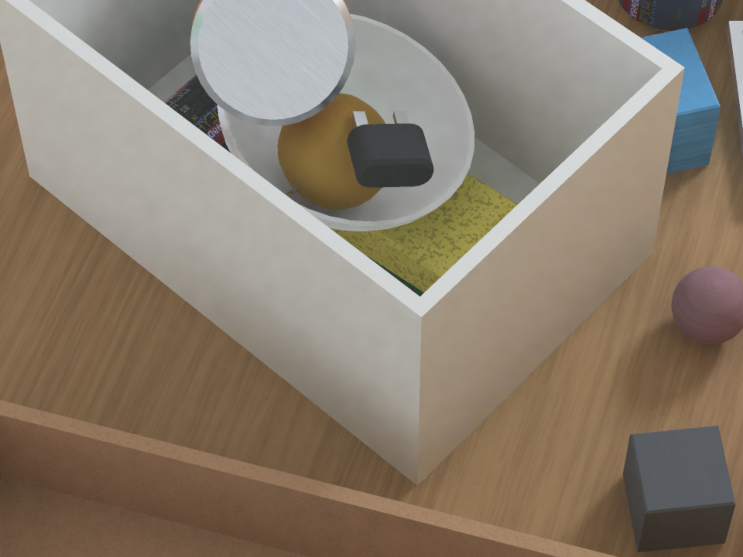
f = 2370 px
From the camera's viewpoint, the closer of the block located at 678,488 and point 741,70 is the block located at 678,488.
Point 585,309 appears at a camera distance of 1.3 m.
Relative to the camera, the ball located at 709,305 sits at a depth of 1.3 m.
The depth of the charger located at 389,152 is 1.2 m.
